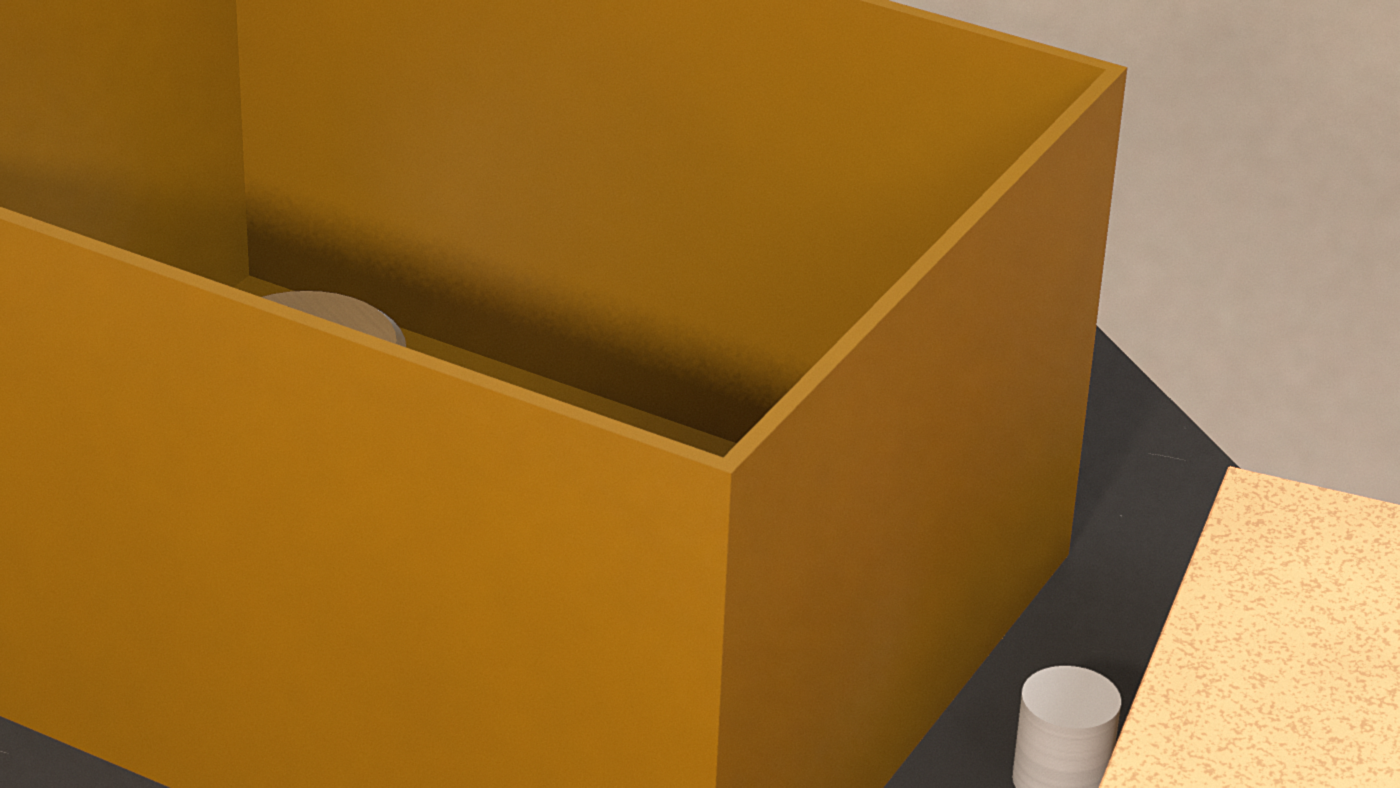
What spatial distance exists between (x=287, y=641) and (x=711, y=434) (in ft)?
1.005

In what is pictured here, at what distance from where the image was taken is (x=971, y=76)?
1.235 meters

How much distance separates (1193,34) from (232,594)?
2.680 metres

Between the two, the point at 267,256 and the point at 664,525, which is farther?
the point at 267,256

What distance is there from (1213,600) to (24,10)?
50.2 cm

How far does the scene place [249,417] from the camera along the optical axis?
1079 mm

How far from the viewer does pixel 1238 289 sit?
323.0 cm

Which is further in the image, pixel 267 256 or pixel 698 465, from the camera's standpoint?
pixel 267 256

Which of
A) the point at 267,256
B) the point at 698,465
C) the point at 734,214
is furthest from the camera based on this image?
the point at 267,256

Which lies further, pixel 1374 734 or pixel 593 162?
pixel 593 162

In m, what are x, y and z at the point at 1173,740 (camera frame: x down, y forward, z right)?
(0.113, 1.086, 0.154)

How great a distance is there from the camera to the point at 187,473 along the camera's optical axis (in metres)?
1.107

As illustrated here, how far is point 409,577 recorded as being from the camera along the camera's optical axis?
107.8 cm

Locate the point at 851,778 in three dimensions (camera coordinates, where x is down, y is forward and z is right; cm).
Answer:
(13.5, 117.2, 5.3)

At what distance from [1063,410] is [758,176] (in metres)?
0.153

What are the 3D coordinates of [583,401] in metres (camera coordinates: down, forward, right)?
(0.003, 1.402, -0.049)

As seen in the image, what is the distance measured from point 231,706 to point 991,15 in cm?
263.5

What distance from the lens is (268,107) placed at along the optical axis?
1.421 metres

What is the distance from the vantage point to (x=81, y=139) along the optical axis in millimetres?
1331

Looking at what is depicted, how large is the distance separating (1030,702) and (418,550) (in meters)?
0.248

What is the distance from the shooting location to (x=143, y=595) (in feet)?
3.770

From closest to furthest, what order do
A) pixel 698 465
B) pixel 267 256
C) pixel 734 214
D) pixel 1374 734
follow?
pixel 698 465
pixel 1374 734
pixel 734 214
pixel 267 256

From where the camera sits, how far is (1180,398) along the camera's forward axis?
3068 mm
